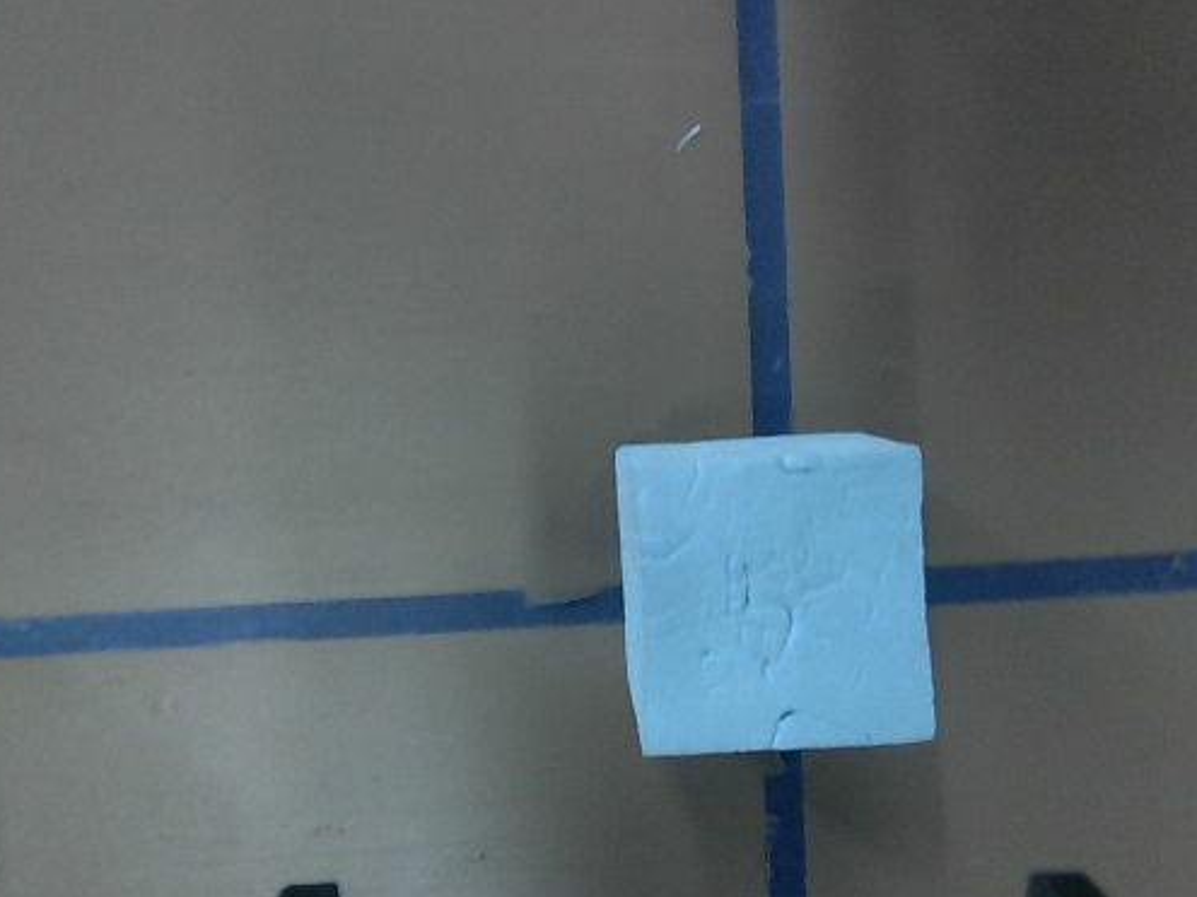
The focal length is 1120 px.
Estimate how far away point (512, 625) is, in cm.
28.6
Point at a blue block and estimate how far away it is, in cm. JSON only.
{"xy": [773, 599], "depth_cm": 22.4}
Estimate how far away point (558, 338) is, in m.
0.28
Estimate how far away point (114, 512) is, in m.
0.28
